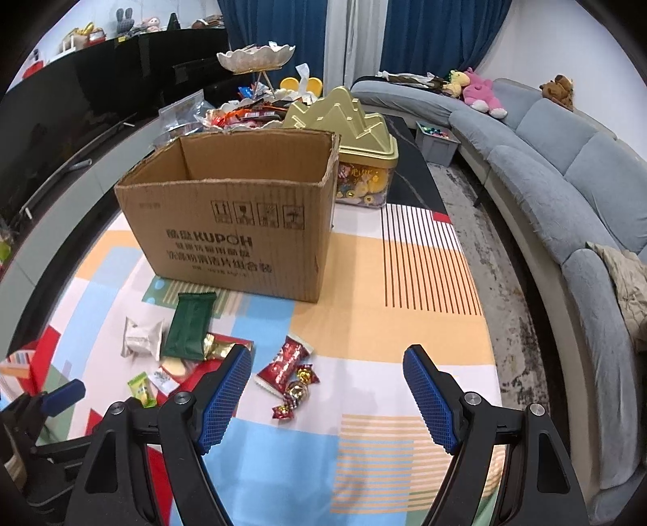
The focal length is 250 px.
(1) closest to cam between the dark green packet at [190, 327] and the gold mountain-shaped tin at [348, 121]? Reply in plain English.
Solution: It's the dark green packet.
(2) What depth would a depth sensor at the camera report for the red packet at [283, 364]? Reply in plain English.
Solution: It's 22.5 cm away.
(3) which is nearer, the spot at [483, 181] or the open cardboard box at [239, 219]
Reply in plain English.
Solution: The open cardboard box at [239, 219] sits closer.
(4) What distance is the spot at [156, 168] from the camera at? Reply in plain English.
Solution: Somewhere near 24.8 cm.
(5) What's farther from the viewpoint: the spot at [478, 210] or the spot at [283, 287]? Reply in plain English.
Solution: I'd go with the spot at [478, 210].
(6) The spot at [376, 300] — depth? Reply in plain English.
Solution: I'd estimate 29.9 cm.
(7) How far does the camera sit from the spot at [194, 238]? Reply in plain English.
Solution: Roughly 22.5 cm from the viewpoint.
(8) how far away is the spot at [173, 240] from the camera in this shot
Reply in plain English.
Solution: Roughly 23.1 cm.
